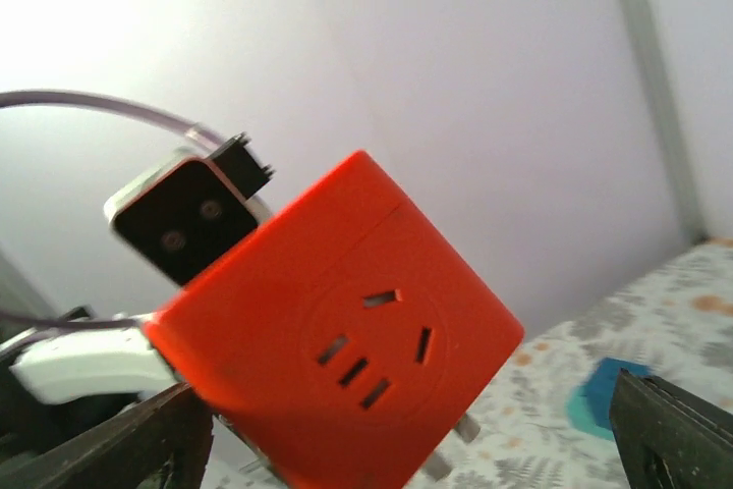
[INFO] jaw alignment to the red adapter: 2 cm to the left, then 2 cm up
